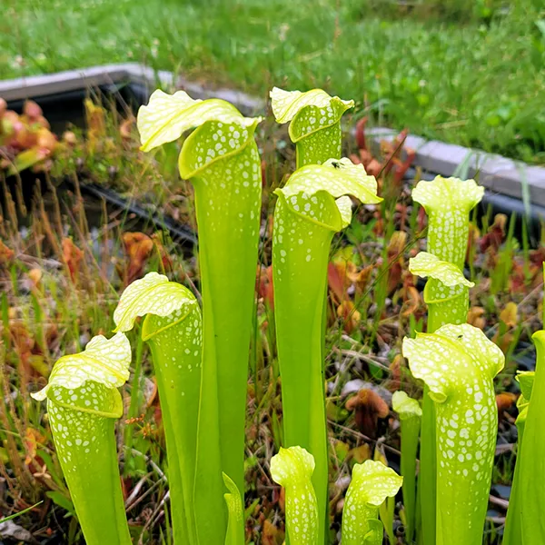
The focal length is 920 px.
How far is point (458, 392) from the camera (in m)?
0.426
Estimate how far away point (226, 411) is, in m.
0.484
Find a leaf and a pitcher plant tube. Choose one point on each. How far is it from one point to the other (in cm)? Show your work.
Leaf: at (171, 379), depth ≈ 48.3 cm
Pitcher plant tube: at (221, 276), depth ≈ 45.9 cm
Gap in the image plane ≈ 6.1 cm
Depth gap = 48.3 - 45.9 = 2.4 cm
Distance = sqrt(gap in the image plane^2 + depth gap^2) = sqrt(6.1^2 + 2.4^2) = 6.6 cm
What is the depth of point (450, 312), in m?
0.523
